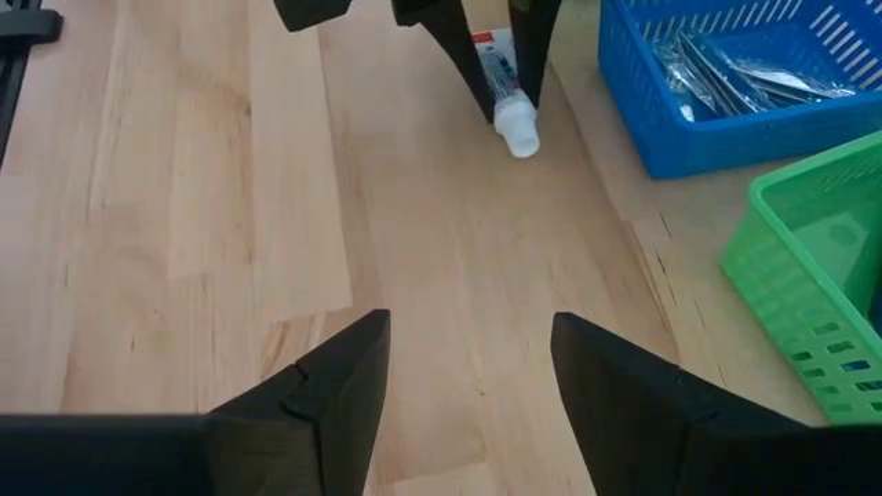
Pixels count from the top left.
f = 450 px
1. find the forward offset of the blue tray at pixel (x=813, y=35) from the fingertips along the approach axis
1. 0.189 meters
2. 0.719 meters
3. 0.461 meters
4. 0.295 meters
1
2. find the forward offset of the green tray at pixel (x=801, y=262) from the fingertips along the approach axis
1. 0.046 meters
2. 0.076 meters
1
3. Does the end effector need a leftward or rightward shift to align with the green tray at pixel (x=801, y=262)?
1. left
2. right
2
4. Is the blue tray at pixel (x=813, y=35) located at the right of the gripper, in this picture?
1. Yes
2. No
1
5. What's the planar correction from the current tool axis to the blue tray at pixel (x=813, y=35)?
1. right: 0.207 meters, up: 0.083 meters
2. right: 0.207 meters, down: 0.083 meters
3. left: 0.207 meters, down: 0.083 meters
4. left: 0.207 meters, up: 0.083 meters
1
